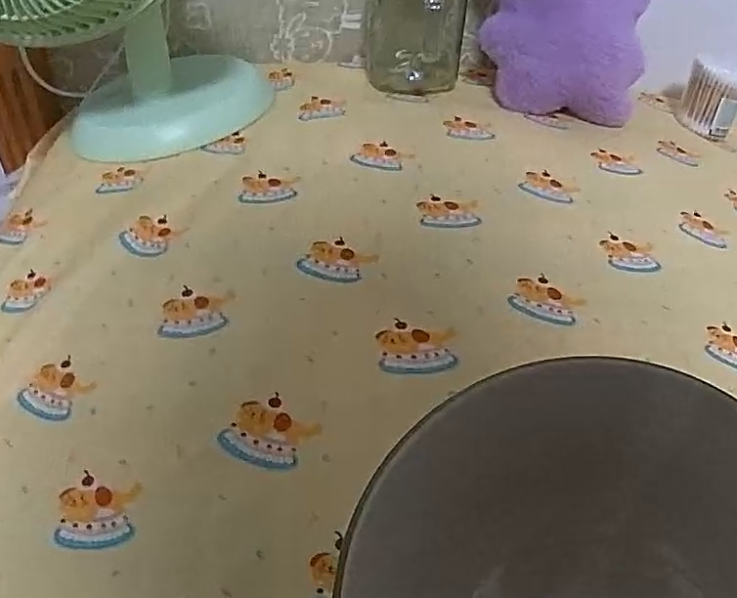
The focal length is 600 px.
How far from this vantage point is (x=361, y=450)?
24.2cm

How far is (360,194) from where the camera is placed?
1.234 feet

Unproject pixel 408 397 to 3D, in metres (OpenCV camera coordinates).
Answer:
(0.018, 0.043, 0.263)

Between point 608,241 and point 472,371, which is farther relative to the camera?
point 608,241

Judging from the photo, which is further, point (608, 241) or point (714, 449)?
point (608, 241)

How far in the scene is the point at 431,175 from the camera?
396mm

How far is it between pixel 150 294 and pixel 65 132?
0.262m

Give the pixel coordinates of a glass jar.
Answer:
(416, 17)

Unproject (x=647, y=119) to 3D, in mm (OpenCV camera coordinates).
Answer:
(250, -181, 503)

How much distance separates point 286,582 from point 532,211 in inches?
10.63

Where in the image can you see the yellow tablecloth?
[294, 363]

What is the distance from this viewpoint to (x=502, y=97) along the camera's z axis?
0.478 m

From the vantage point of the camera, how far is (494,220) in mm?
362

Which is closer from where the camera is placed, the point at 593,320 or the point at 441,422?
the point at 441,422

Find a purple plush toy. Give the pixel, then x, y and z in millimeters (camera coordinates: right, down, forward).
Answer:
(568, 7), at (149, -242, 422)

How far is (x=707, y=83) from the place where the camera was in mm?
470

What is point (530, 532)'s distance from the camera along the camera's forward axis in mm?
144

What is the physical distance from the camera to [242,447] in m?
0.243

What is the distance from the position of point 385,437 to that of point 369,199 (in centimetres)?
17.4

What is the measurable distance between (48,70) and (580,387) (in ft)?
1.961

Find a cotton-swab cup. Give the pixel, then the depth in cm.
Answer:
(715, 95), 47.0 cm
